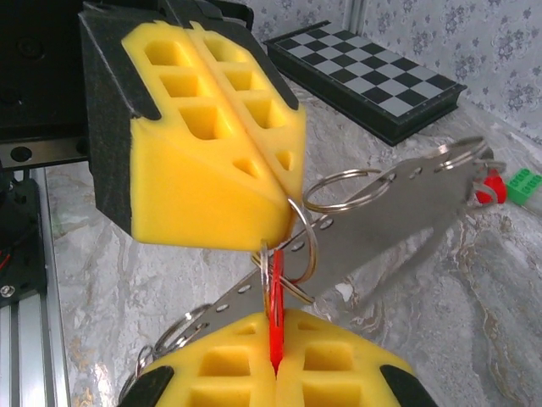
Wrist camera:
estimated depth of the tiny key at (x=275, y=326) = 0.070 m.
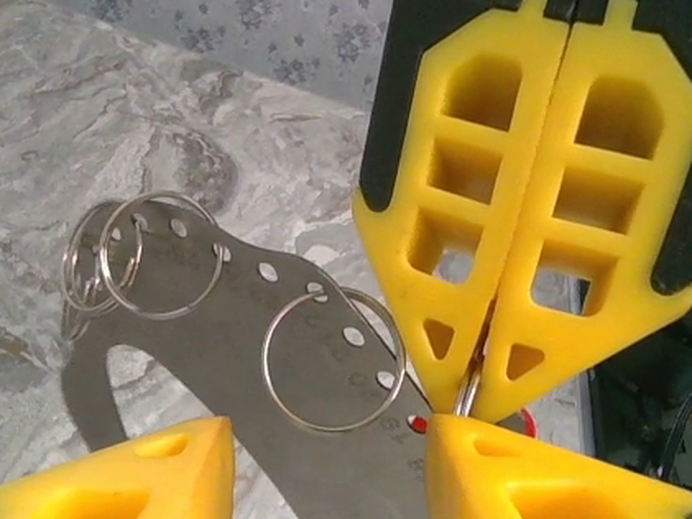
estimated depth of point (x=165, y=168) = 0.512 m.
